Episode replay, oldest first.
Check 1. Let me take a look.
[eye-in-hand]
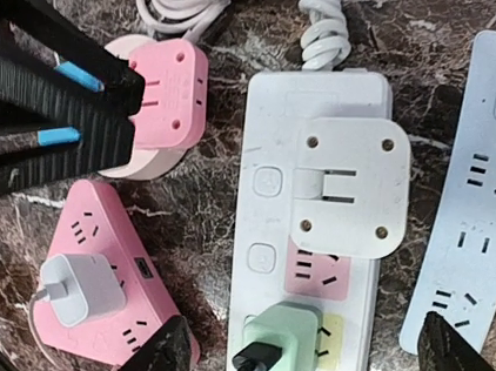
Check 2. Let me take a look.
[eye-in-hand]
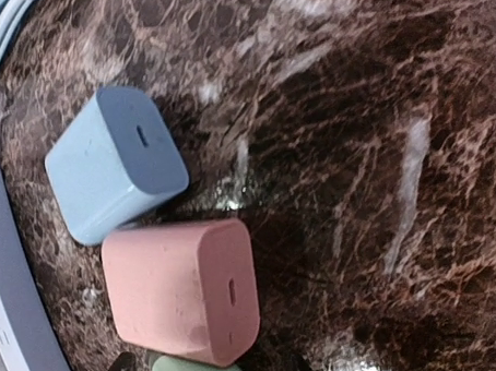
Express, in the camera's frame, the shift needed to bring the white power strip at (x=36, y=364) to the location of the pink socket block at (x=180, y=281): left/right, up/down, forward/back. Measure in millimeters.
90 right, 78 up and 82 back
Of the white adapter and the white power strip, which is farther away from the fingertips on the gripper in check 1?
white adapter
